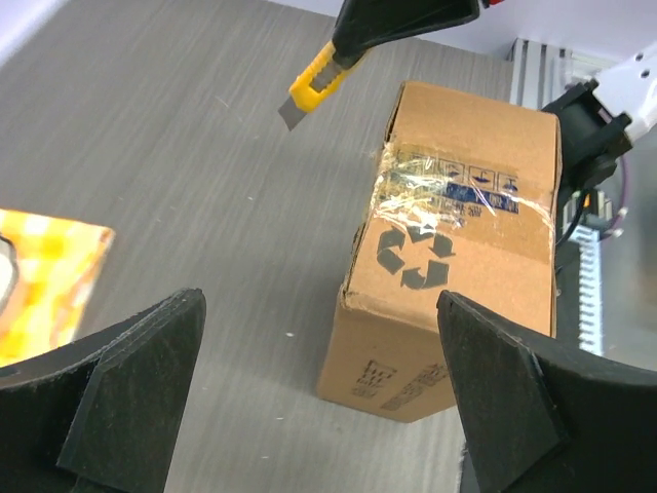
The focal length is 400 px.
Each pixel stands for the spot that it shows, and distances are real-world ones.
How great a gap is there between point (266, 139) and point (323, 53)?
293 mm

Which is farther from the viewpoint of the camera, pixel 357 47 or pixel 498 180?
pixel 357 47

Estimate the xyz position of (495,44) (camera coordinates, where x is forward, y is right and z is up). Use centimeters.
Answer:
(67.4, 28.0, 34.5)

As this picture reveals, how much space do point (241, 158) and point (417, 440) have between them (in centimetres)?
37.6

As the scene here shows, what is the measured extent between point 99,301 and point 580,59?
0.77 m

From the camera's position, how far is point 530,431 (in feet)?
0.27

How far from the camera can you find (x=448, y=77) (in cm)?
60.5

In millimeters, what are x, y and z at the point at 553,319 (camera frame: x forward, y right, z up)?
(174, 98, -31)

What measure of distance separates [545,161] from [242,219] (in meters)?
0.34

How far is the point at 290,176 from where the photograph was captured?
0.50 metres

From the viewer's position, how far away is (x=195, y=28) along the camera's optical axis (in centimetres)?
61.9

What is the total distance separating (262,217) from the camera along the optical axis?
0.47 m

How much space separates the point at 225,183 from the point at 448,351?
1.341 ft

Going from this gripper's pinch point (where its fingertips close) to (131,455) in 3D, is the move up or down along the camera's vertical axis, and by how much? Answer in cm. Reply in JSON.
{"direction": "down", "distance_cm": 3.0}

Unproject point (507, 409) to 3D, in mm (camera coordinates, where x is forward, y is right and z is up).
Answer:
(93, 42, -37)

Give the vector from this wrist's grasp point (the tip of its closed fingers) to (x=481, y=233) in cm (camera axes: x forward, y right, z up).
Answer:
(4.0, 7.5, 2.5)

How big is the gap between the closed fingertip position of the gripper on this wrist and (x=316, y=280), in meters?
0.29

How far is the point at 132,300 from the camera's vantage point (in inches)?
16.48

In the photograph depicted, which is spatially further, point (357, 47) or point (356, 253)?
point (357, 47)

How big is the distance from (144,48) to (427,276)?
1.981 feet

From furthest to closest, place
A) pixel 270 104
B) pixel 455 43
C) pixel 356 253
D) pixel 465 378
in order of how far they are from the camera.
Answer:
pixel 455 43, pixel 270 104, pixel 356 253, pixel 465 378

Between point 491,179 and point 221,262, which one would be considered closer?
point 491,179

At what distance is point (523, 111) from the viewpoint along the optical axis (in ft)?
0.75

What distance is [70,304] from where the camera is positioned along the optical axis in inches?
15.84

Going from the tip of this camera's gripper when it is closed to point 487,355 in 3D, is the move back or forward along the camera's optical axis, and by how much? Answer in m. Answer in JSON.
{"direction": "back", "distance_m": 0.044}

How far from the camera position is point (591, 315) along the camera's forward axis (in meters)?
0.44

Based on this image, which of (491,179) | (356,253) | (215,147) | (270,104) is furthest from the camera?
(270,104)
